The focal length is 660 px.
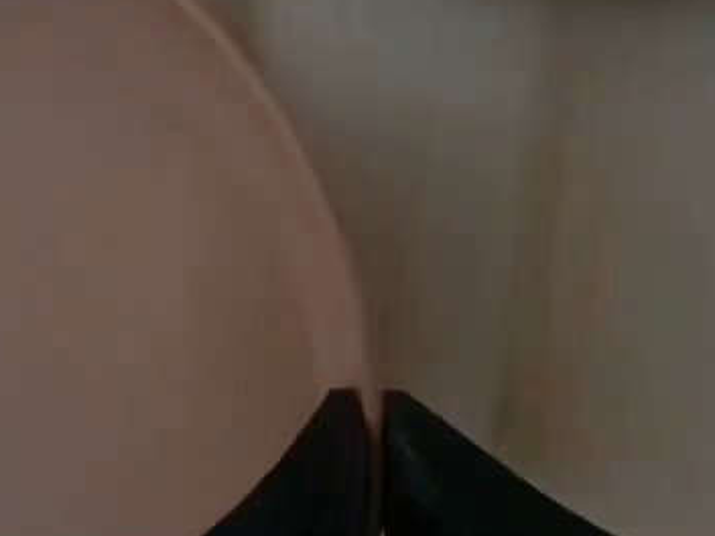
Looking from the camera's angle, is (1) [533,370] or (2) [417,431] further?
(1) [533,370]

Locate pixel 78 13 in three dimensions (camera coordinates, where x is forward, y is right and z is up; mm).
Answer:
(118, -50, 46)

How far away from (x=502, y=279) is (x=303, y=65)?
0.05m

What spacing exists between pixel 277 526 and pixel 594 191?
0.08 m

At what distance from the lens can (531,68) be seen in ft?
0.38

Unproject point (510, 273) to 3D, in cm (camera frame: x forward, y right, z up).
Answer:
(11.9, 2.7, -0.1)

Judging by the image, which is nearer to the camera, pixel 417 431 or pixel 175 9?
pixel 417 431

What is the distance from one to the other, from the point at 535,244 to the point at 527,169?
0.043 feet

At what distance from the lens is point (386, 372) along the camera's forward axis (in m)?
0.12

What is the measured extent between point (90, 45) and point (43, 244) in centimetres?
3.8

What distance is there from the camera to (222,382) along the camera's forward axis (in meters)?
0.12

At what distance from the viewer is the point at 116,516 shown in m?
0.13

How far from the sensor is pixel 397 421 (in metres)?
0.09

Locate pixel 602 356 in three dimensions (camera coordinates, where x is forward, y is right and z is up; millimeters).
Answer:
(120, 44, -16)

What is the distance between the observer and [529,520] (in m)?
0.06

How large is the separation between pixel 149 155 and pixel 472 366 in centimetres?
7.1

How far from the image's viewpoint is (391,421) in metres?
0.09

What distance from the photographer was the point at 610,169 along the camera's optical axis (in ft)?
0.38

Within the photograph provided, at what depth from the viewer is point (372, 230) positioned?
0.389ft

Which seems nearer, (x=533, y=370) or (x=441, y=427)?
(x=441, y=427)
